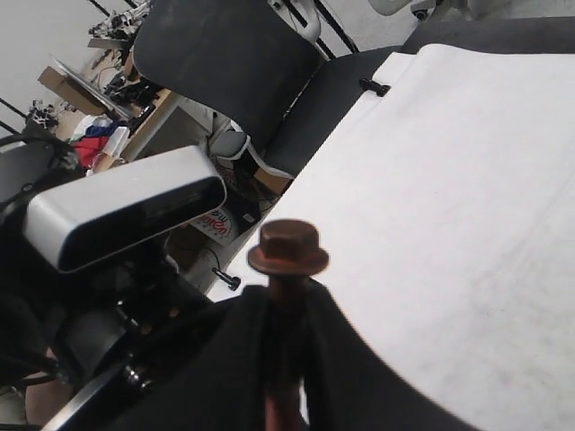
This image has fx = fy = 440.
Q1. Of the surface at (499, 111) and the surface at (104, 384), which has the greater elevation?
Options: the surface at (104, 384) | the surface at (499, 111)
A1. the surface at (104, 384)

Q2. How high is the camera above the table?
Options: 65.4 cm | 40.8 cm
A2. 40.8 cm

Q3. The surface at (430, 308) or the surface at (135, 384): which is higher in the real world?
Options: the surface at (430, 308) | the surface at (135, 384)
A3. the surface at (135, 384)

